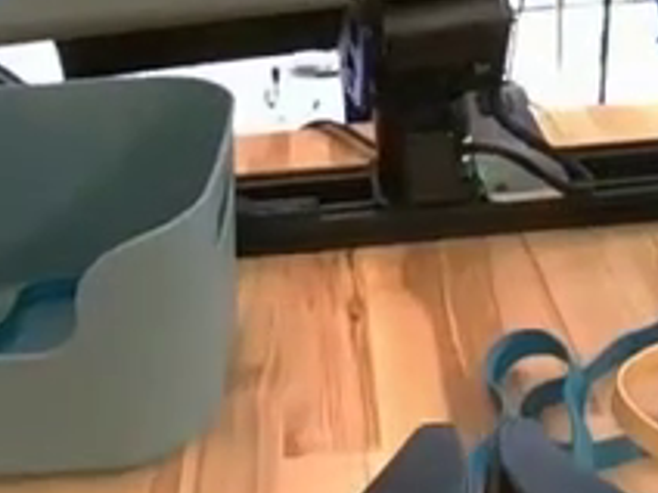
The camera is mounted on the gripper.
- i need the depth for the spot at pixel x=622, y=370
1. 209mm 2. 1834mm 3. 431mm 4. 889mm
- 3
- From the camera, how far is the spot at pixel x=473, y=358?
1. 489mm 2. 712mm
- 1
- For this image, is the spot at pixel x=243, y=296 less than 900mm away from the camera?
1. No 2. Yes
- 2
- need distance the spot at pixel x=405, y=379 to the spot at pixel x=510, y=330
1. 98mm 2. 66mm
- 2
- Report the depth value at the spot at pixel x=510, y=330.
1. 324mm 2. 508mm
- 2
- The spot at pixel x=609, y=159 or the spot at pixel x=405, y=379: which one is nearer the camera?
1. the spot at pixel x=609, y=159 2. the spot at pixel x=405, y=379
- 2
